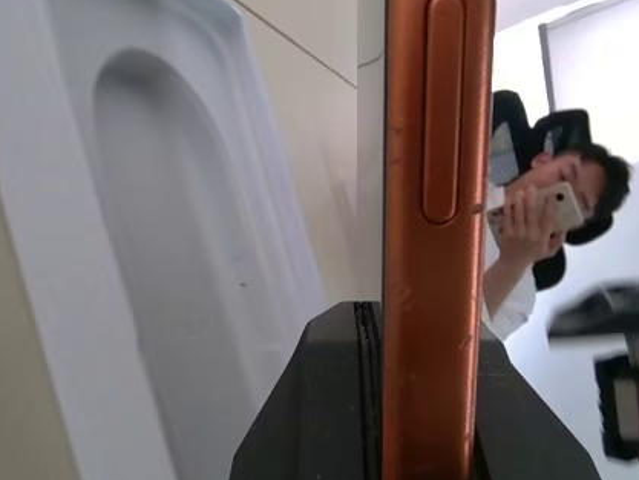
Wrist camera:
How far is the spot at pixel 127,394 from me, looking through this camera in meters? -> Approximately 0.125 m.
The spot at pixel 428,436 is how far from the spot at pixel 72,128 in meters? -> Approximately 0.112 m.
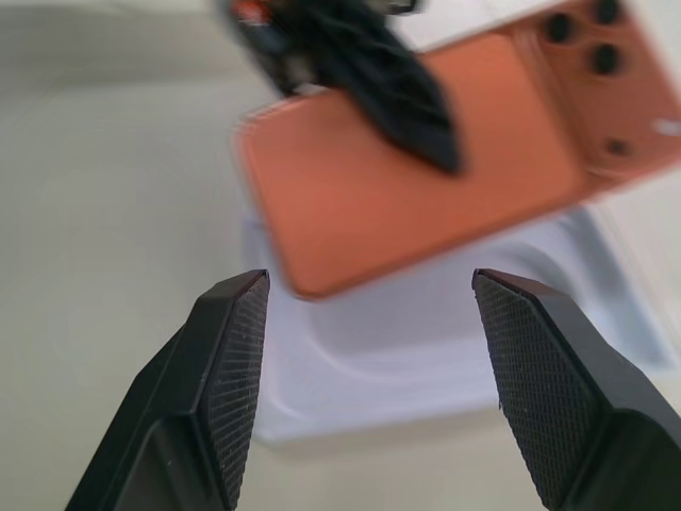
How far is the spot at pixel 309,397 from me, looking through this camera in meters? -> Approximately 0.165 m.
The spot at pixel 299,88 is how far from the spot at pixel 545,243 in meters? -> Approximately 0.153 m.
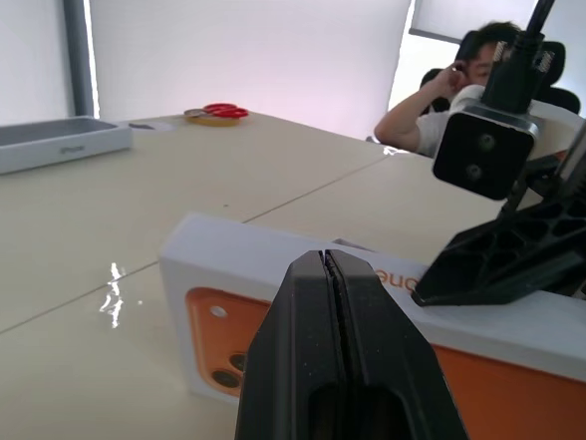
How far is the spot at pixel 320,218 from me, looking through this camera in meters? -> Approximately 0.414 m.
The spot at pixel 47,94 is how far from the spot at pixel 76,324 in meters? -> Approximately 0.783 m.
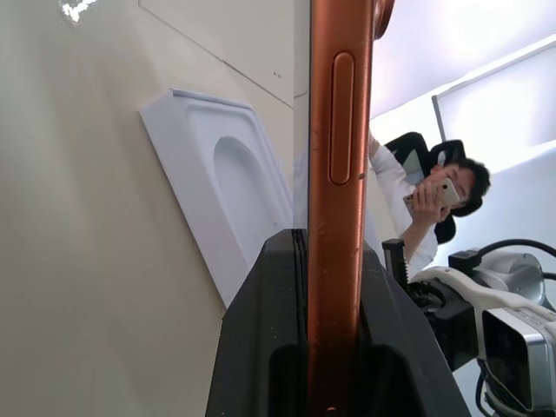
How far is the spot at pixel 155,47 from me, looking through this camera in meters? -> Approximately 0.207 m.
The spot at pixel 86,55 is how far from the spot at pixel 458,266 in meters? -> Approximately 0.281 m.
